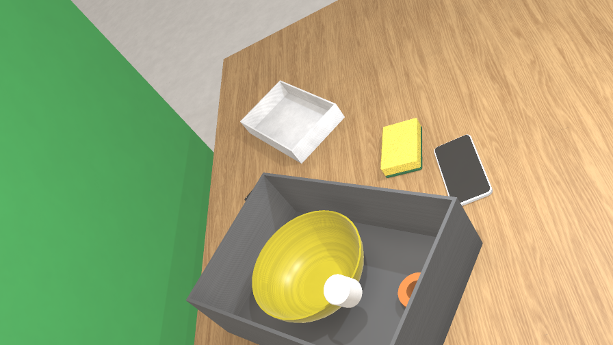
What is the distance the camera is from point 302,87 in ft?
4.543

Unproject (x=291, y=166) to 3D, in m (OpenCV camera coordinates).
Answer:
(-0.032, -0.012, 1.225)

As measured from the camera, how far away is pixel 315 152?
3.983 ft

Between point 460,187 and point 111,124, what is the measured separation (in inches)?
36.45

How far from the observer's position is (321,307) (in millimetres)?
952

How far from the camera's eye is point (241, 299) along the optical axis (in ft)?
3.417

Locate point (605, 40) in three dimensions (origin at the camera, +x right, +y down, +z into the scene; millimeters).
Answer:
(513, -227, 1013)

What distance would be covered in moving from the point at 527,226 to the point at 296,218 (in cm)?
37.1

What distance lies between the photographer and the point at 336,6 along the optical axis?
60.58 inches

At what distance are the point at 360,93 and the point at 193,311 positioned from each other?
0.706 meters

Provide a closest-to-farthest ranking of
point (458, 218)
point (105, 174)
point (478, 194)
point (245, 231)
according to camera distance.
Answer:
point (458, 218)
point (478, 194)
point (245, 231)
point (105, 174)

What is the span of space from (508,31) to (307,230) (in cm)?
55.7

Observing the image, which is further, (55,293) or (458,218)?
(55,293)

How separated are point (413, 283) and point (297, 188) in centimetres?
26.9

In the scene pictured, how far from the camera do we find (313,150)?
122.0 centimetres

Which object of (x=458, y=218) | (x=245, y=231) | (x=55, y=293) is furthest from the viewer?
(x=55, y=293)

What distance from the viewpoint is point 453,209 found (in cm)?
80.5

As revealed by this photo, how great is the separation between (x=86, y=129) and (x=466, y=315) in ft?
3.233

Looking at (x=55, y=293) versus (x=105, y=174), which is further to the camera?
(x=105, y=174)

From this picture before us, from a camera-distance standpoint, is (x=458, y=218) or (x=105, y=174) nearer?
(x=458, y=218)

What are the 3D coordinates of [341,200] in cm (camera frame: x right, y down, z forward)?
(5.8, 4.6, 98.7)

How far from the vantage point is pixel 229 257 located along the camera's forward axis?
3.316 feet

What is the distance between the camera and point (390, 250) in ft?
3.150
